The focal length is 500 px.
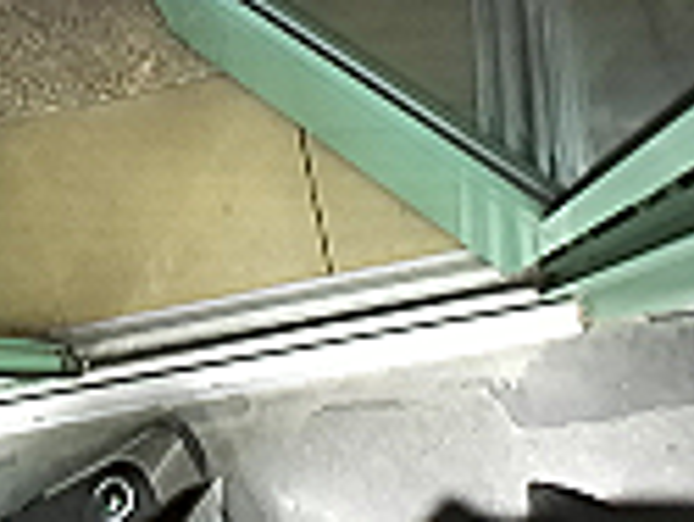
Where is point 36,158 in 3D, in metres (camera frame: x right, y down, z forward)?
(-0.676, -0.224, 1.048)

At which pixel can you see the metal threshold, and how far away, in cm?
[302,313], 103.1 cm

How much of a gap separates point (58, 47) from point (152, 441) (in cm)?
80.5

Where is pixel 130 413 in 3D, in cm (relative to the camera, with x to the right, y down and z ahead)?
(-44.6, 31.6, 100.6)

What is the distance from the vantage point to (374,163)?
90.3 centimetres

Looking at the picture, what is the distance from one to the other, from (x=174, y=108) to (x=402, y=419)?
2.575 feet

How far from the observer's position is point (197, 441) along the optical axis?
1.007m

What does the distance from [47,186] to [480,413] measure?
40.11 inches

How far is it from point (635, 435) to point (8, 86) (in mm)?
1424

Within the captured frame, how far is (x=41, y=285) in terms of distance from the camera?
103.0 centimetres

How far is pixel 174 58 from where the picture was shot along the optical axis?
0.996m

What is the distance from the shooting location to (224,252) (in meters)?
1.035

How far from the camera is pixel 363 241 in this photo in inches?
40.35

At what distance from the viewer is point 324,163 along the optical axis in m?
1.029

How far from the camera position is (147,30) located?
0.988 metres
